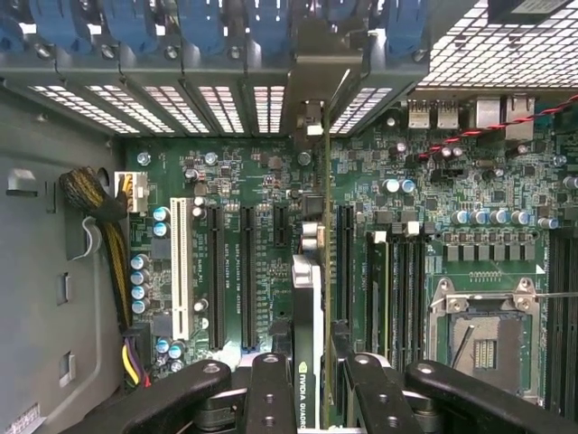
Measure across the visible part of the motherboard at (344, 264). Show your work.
True span ≈ 27.2 cm
Edge pixels: (131, 267), (549, 262)
Apparent span = √((549 − 131)² + (267 − 262)²) = 418 px
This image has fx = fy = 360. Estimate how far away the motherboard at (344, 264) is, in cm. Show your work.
Distance from the camera = focal length × true span / apparent span = 360 × 27.2 / 418 = 23.4 cm
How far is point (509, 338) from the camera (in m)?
0.235
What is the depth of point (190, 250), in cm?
22.1
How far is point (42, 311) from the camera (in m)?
0.151
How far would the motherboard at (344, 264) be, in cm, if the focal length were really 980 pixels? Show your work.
Distance from the camera = focal length × true span / apparent span = 980 × 27.2 / 418 = 63.8 cm
